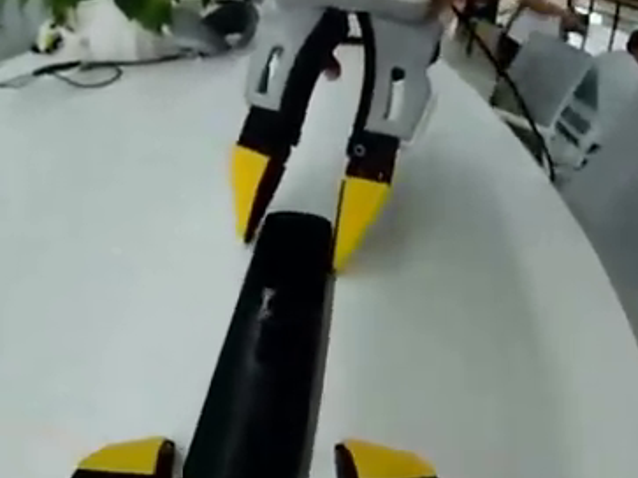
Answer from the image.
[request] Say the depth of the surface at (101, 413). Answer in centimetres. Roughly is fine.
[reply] 12 centimetres.
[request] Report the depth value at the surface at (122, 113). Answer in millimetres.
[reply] 343 millimetres.
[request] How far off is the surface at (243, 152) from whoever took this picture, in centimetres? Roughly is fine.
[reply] 18 centimetres.
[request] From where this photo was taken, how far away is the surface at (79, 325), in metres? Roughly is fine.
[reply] 0.15 metres.
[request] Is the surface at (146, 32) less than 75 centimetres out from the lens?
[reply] Yes.
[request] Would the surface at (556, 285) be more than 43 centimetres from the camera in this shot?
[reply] No.
